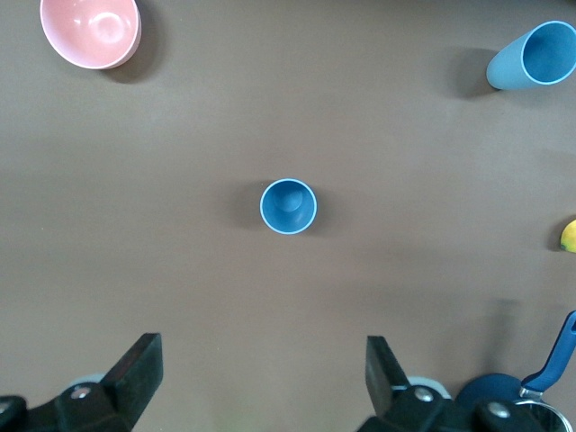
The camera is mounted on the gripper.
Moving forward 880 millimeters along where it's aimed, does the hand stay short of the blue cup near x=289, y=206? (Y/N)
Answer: N.
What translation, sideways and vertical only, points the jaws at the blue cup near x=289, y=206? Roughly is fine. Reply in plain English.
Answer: Shift 13 millimeters to the right and 28 millimeters up.
